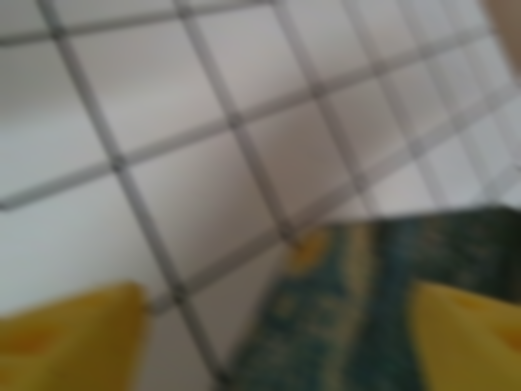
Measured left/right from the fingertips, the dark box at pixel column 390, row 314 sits 6 cm right.
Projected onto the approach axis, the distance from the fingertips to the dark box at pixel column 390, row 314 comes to 7 cm.
